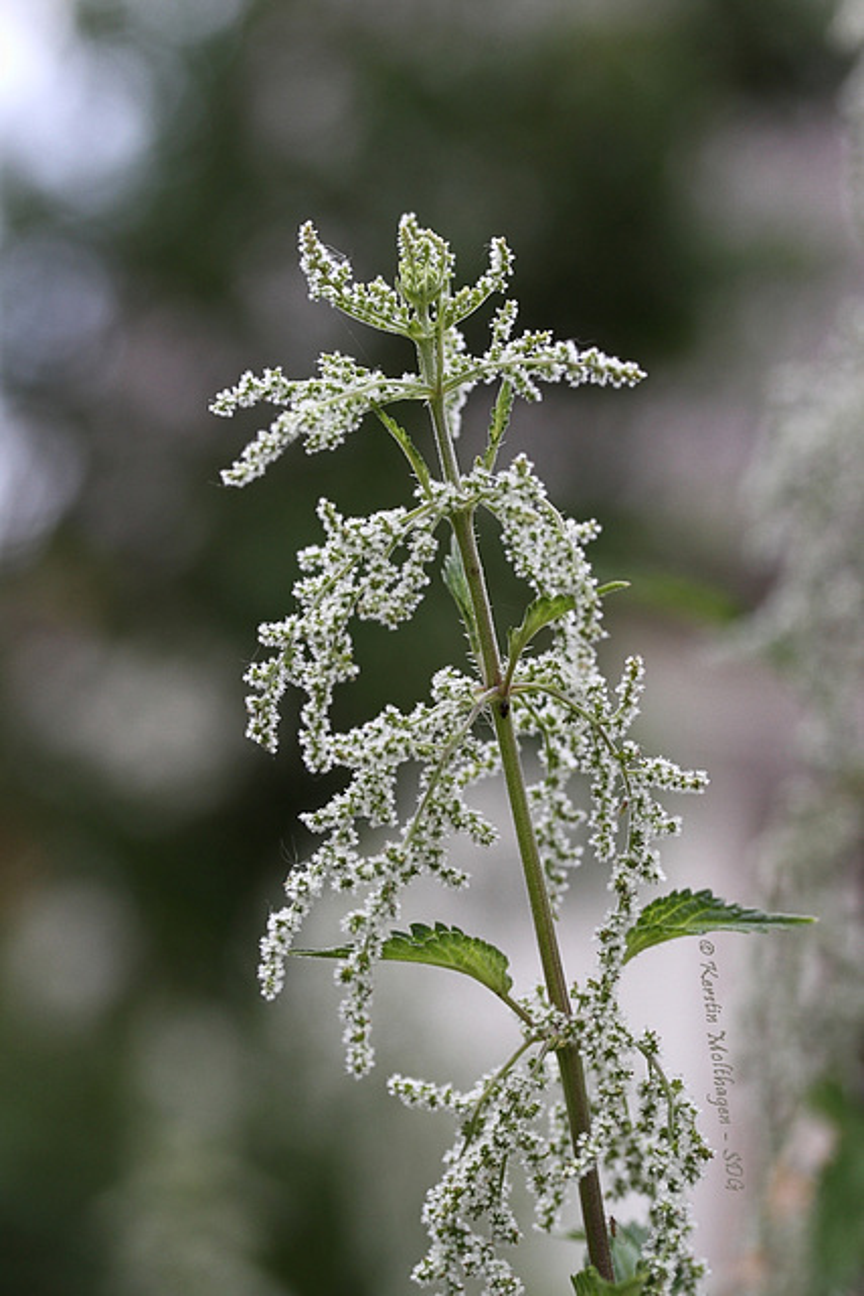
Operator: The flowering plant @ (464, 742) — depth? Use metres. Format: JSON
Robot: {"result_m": 0.320}
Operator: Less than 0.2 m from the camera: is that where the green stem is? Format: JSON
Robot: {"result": false}
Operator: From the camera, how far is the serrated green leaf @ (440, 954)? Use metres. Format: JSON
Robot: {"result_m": 0.319}
